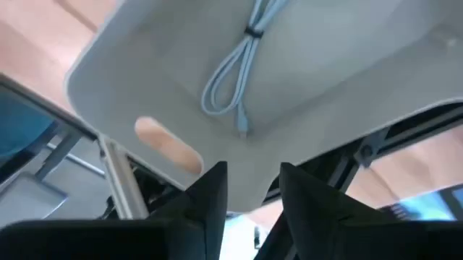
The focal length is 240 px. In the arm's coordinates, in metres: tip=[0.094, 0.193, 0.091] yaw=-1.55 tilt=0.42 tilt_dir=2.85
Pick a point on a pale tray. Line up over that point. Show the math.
Pale tray: at (347, 86)
Spot straight below the gripper: (265, 67)
Offset right in the image ≈ 0.063 m
Offset up in the image ≈ -0.010 m
Image right, in the arm's axes = (cos(yaw), sin(yaw)) = (cos(-1.55), sin(-1.55)) = (0.021, -1.000)
Image up, in the arm's axes = (-sin(yaw), cos(yaw)) = (1.000, 0.021)
Move = offset right × image right + offset up × image up = 0.063 × (0.021, -1.000) + (-0.010) × (1.000, 0.021) = (-0.009, -0.063) m
Target = tip + move = (0.094, 0.193) + (-0.009, -0.063) = (0.085, 0.130) m
Distance to move = √((-0.009)² + (-0.063)²) = 0.064 m
Already lined up (within 0.02 m)? 0.064 ≥ 0.02, so no
